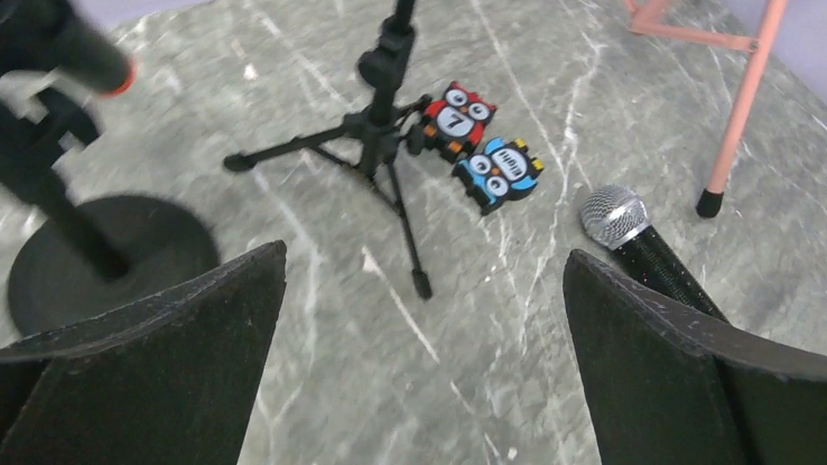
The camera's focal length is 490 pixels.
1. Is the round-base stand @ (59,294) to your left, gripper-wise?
Yes.
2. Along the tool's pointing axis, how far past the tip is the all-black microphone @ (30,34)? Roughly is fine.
8 cm.
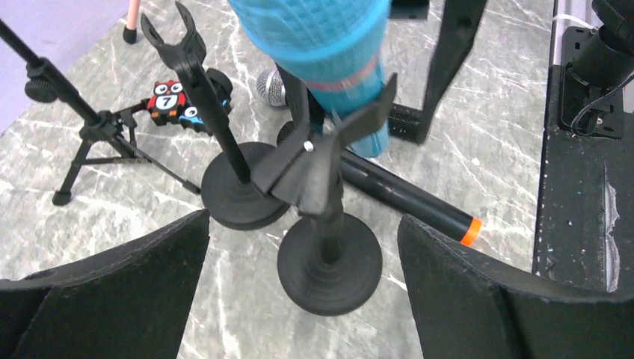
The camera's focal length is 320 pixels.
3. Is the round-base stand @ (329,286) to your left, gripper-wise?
No.
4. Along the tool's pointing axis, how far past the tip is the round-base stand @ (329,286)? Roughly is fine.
4 cm.
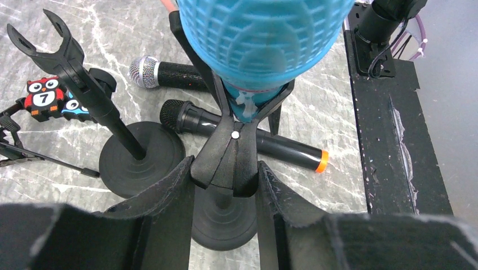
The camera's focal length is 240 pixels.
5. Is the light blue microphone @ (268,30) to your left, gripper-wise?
No.
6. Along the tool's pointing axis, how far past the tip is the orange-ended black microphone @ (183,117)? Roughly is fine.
15 cm.
